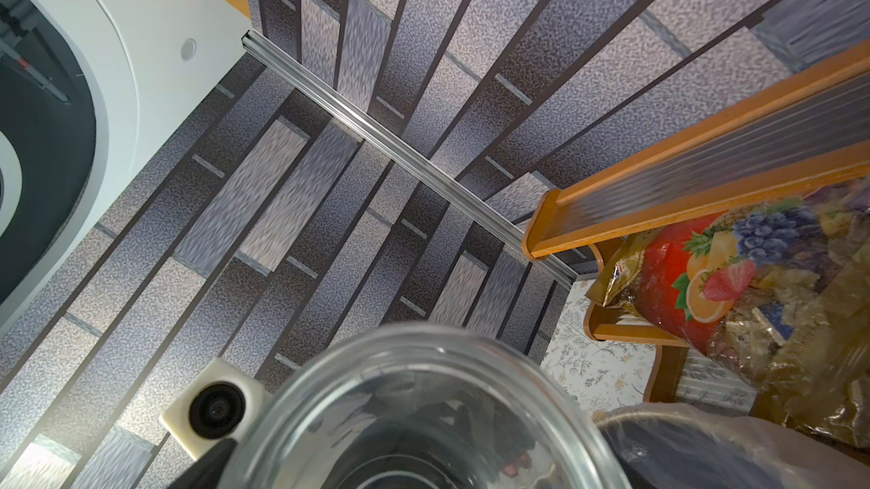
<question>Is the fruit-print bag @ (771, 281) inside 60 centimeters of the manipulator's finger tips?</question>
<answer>Yep.</answer>
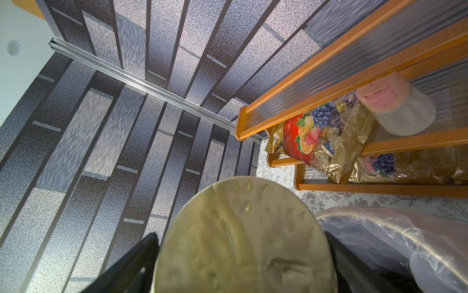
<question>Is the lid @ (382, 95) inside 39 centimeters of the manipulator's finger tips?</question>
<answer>Yep.</answer>
